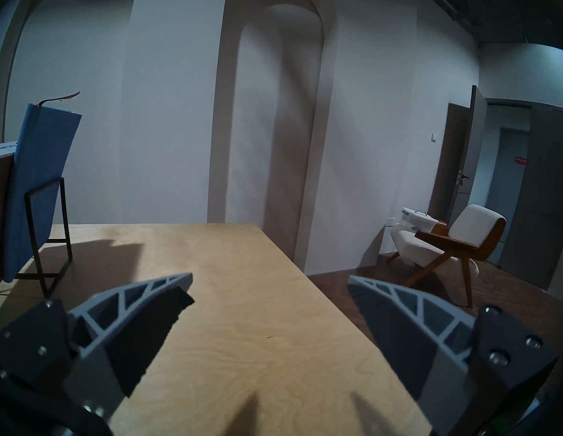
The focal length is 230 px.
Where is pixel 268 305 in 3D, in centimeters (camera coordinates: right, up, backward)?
(-1.8, -12.3, -31.8)

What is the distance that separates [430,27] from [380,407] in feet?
10.71

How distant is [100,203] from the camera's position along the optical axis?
1263mm

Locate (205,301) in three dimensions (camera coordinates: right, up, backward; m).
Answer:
(-0.103, -0.115, -0.305)

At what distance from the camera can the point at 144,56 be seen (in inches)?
39.45

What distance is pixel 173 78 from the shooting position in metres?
1.10

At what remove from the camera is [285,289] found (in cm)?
36.2

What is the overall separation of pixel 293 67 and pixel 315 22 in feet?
1.35

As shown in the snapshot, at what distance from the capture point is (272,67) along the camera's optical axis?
147.9 cm

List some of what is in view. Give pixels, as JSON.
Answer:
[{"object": "blue notebook", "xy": [40, 181]}]

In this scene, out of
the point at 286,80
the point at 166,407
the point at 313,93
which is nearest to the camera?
the point at 166,407

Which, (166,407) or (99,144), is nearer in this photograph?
(166,407)

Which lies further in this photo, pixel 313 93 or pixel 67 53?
pixel 313 93

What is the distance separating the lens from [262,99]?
59.83 inches

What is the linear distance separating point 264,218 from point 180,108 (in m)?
0.97

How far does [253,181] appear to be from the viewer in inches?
65.96

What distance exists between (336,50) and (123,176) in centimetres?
157.2

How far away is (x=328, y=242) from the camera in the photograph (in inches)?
75.77
